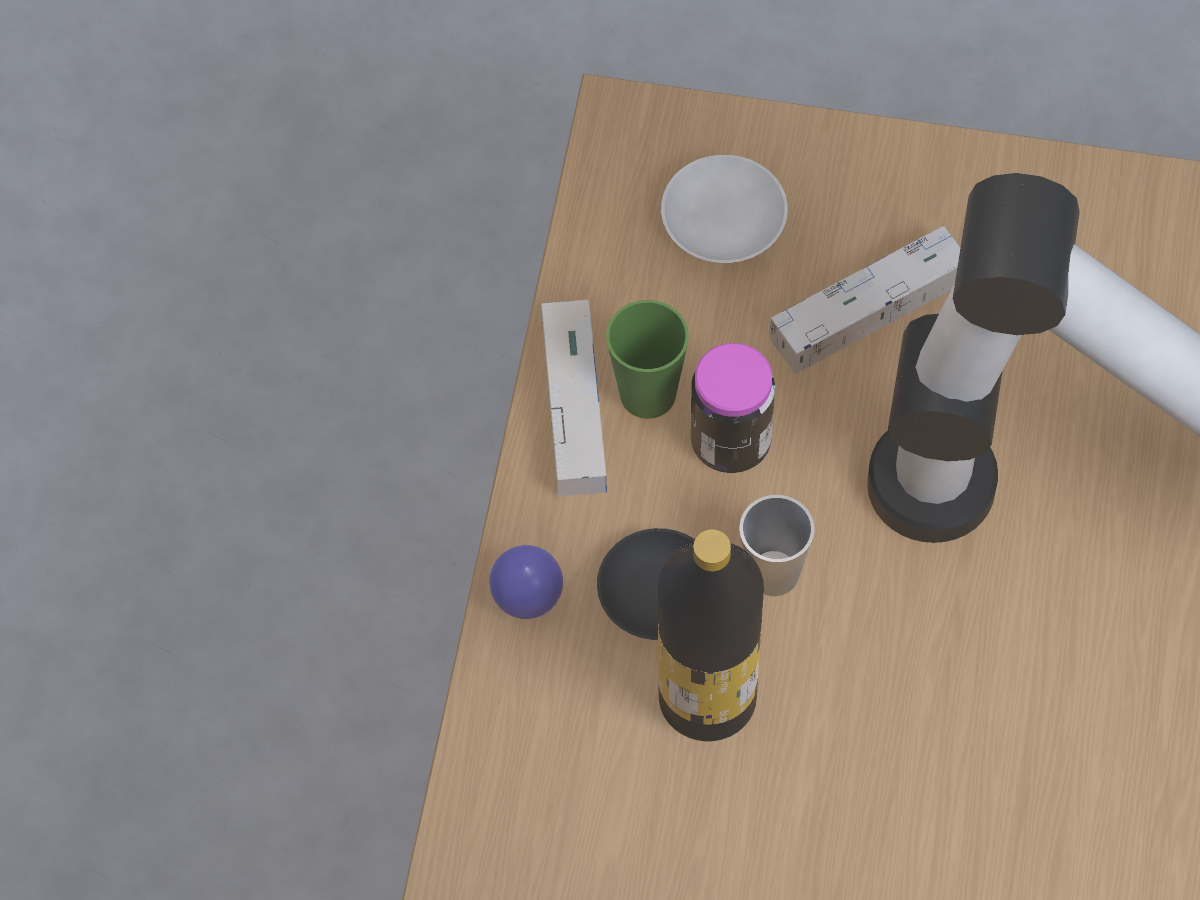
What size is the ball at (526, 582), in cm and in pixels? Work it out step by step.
Real size ~ 6.5 cm
Endpoints: (526, 545), (526, 618)
Size in pixels = 618 - 545 = 73 px
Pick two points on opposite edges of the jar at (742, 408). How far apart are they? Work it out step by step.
Real size ~ 7.4 cm
Endpoints: (691, 408), (773, 408)
Size in pixels = 773 - 691 = 82 px
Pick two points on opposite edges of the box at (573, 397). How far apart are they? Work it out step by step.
Real size ~ 4.5 cm
Endpoints: (549, 400), (598, 395)
Size in pixels = sqrt((598 - 549)**2 + (400 - 395)**2) = 49 px
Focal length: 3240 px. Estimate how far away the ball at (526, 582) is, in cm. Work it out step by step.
Depth = focal length * real size / size in pixels = 3240 * 6.5 / 73 = 288.5 cm
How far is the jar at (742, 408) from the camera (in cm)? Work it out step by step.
Depth = focal length * real size / size in pixels = 3240 * 7.4 / 82 = 292.4 cm
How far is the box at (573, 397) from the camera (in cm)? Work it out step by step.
Depth = focal length * real size / size in pixels = 3240 * 4.5 / 49 = 297.6 cm
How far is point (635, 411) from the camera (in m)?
3.014
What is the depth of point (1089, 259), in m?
2.598
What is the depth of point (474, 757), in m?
2.872
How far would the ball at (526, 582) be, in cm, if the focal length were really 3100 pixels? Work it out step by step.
Depth = focal length * real size / size in pixels = 3100 * 6.5 / 73 = 276.0 cm
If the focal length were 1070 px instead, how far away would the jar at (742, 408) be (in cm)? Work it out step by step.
Depth = focal length * real size / size in pixels = 1070 * 7.4 / 82 = 96.6 cm
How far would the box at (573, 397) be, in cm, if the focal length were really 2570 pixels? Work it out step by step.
Depth = focal length * real size / size in pixels = 2570 * 4.5 / 49 = 236.0 cm
